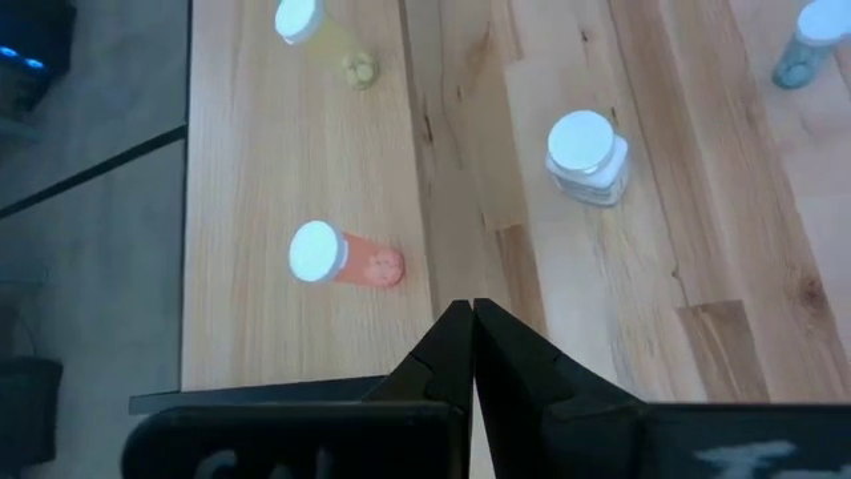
The white bottle seen at (587,155) is fixed in place; which horizontal direction should the white-capped orange bottle seen at (333,254) be shifted to reach it?
=> Right
With fingers that open to 3cm, is the white bottle seen at (587,155) too wide for the gripper to close around it? Yes or no?
=> Yes
Thinking about the white bottle seen at (587,155), would the white-capped orange bottle seen at (333,254) need to go farther away from the camera or closer to the camera to end up in the same spot?
=> Farther
